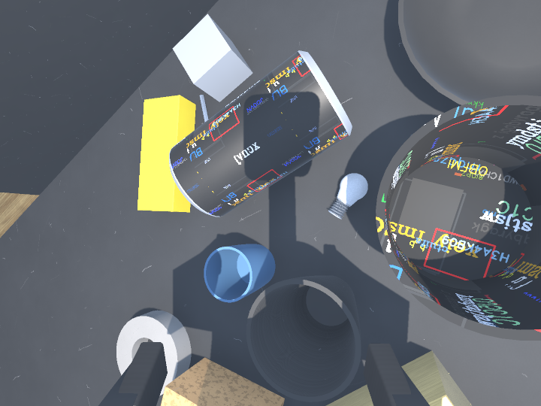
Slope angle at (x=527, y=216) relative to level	0 deg
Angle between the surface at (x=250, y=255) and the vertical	0 deg
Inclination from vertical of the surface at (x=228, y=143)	81 deg
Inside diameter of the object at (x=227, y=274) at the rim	3 cm
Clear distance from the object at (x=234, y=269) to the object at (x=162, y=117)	6 cm
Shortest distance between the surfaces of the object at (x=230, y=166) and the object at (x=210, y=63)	4 cm
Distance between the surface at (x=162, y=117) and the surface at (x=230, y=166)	11 cm
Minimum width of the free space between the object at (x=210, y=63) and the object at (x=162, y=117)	2 cm
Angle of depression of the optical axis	68 deg
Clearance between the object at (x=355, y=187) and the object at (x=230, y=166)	2 cm
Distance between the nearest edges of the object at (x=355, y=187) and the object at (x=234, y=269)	6 cm
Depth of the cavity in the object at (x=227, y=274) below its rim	5 cm
